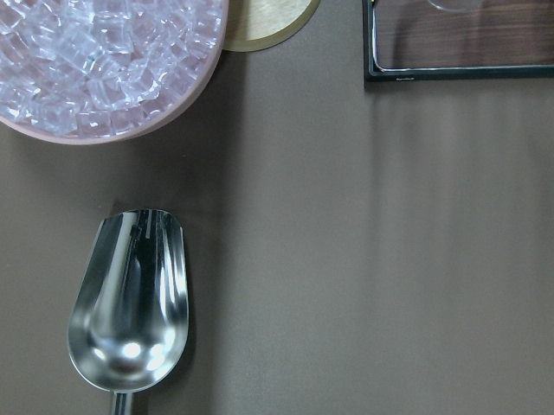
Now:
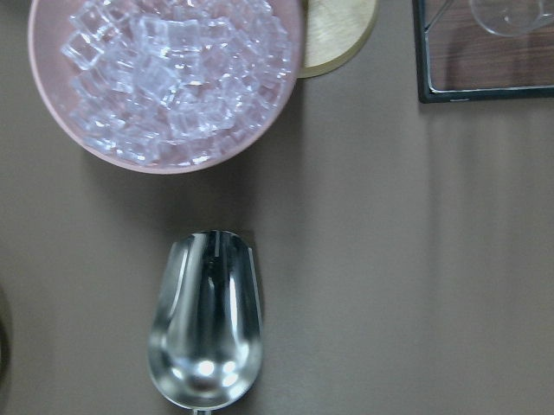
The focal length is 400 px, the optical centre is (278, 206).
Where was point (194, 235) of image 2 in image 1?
[123, 214]
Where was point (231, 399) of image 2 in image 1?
[155, 380]
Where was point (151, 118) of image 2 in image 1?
[74, 87]
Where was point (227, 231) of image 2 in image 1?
[160, 209]
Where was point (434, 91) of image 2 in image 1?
[379, 69]
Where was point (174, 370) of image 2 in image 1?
[96, 351]
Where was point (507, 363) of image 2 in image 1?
[446, 352]
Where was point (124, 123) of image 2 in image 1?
[40, 91]
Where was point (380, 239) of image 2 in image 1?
[320, 222]
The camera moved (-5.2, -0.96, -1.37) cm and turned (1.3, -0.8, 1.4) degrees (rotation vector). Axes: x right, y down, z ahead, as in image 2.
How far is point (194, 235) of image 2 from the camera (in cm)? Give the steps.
Match in image 1: (123, 214)
Lens distortion: small
Corrected for the turn = (123, 214) rotated by (-1.3, 0.8, -1.4) degrees = (130, 227)
Parallax in x = 130 - 194 = -64 px
Pixels from centre = 130 - 278 = -148 px
Depth = (focal length * move right - pixels from centre * move ahead) / parallax = (400 * (-5.2) - (-148) * (-1.37)) / (-64) = (-2080 - 202.76) / (-64) = -2282.76 / (-64) = 35.7 cm
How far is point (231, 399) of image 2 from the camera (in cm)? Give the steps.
Match in image 1: (155, 380)
Lens distortion: small
Corrected for the turn = (155, 380) rotated by (-1.3, 0.8, -1.4) degrees = (164, 393)
Parallax in x = 164 - 231 = -67 px
Pixels from centre = 164 - 278 = -114 px
Depth = (focal length * move right - pixels from centre * move ahead) / parallax = (400 * (-5.2) - (-114) * (-1.37)) / (-67) = (-2080 - 156.18) / (-67) = -2236.18 / (-67) = 33.4 cm
